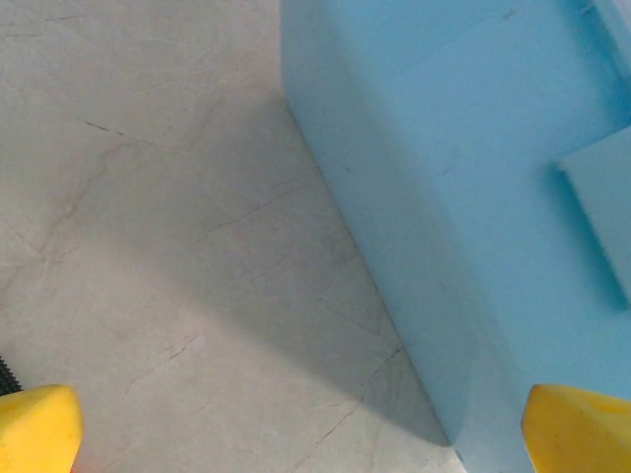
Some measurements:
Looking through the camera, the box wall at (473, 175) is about 13.7 centimetres away.
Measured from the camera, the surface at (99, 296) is 19.2 centimetres away.
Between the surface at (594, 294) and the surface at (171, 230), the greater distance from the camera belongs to the surface at (171, 230).
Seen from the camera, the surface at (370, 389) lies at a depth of 24.4 centimetres.
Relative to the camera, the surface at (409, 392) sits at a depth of 25.6 centimetres.
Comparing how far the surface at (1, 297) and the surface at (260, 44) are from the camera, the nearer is the surface at (1, 297).
